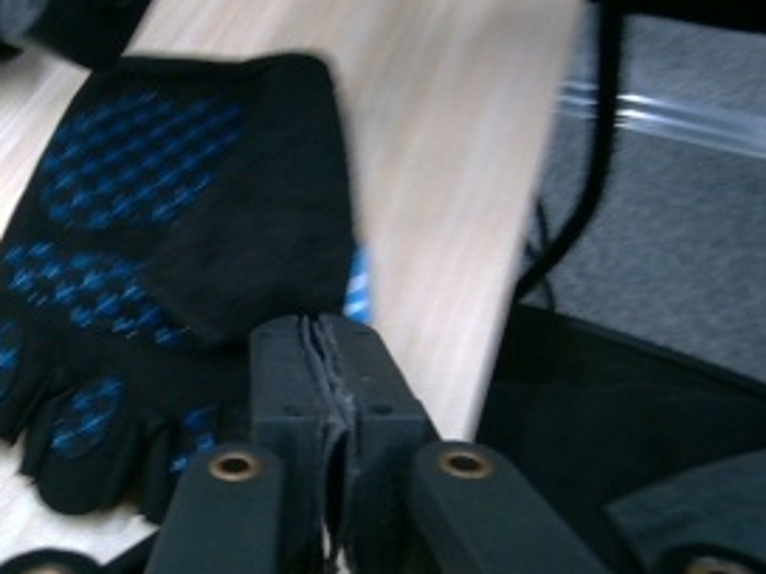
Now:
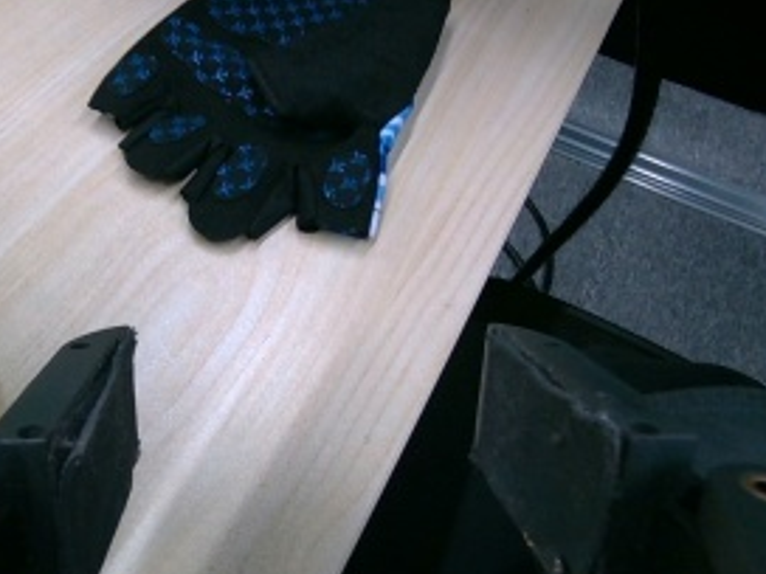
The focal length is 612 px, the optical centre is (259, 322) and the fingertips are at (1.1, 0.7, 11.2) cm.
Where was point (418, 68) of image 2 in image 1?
[343, 188]
